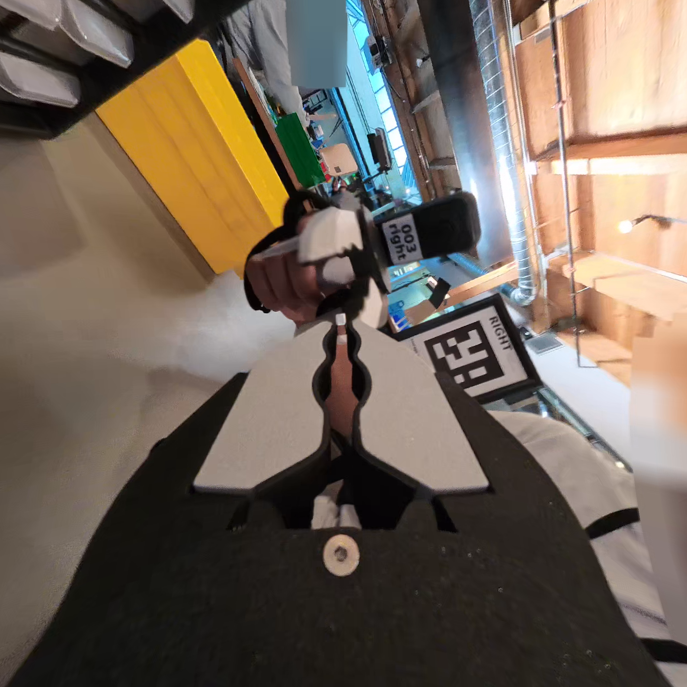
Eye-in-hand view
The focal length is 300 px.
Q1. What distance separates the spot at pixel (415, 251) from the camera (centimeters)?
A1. The spot at pixel (415, 251) sits about 26.6 cm away.

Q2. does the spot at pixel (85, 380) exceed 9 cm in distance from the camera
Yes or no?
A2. Yes.

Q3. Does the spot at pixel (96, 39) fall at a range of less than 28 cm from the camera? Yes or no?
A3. Yes.

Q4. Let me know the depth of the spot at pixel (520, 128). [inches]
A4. 124.2 in or so.

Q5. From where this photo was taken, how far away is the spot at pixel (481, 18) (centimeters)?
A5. The camera is 275.0 cm from the spot at pixel (481, 18).

